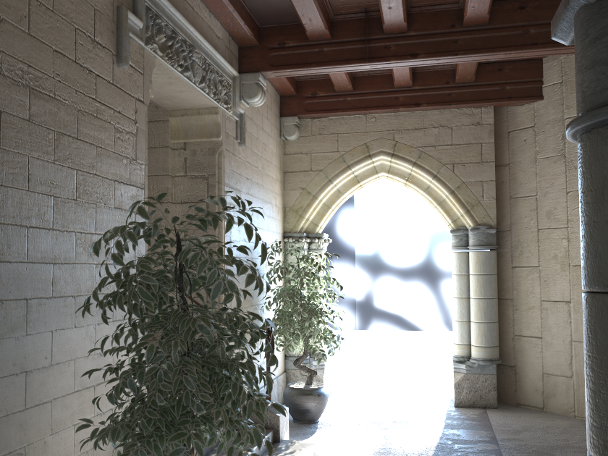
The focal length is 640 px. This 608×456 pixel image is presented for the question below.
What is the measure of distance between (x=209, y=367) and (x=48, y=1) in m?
1.61

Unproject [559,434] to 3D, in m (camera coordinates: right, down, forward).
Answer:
(2.05, 1.66, 5.20)

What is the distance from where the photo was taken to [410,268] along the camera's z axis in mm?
8286

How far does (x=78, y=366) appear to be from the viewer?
272cm

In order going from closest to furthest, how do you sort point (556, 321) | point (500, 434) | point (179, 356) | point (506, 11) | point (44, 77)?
1. point (179, 356)
2. point (44, 77)
3. point (506, 11)
4. point (500, 434)
5. point (556, 321)

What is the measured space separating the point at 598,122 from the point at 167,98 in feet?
12.7

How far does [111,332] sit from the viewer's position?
3.01 metres

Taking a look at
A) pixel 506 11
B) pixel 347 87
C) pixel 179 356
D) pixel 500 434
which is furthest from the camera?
pixel 347 87

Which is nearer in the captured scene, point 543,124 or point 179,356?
point 179,356

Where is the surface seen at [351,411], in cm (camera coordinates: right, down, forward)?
(45, 174, 607)

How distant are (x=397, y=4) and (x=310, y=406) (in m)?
3.29

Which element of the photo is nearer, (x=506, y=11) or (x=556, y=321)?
(x=506, y=11)

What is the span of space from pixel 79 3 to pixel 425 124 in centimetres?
431

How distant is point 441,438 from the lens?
508 cm

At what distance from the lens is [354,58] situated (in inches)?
199

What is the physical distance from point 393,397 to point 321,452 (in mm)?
2239

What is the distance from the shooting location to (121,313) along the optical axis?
10.2ft

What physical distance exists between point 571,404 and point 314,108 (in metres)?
3.73

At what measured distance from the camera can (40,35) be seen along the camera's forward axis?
8.26 ft

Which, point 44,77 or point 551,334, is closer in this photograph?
point 44,77

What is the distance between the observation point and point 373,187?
8.45m

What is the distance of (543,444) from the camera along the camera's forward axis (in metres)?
4.91

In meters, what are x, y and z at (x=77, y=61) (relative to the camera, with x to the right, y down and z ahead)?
(-0.99, -0.73, 2.78)
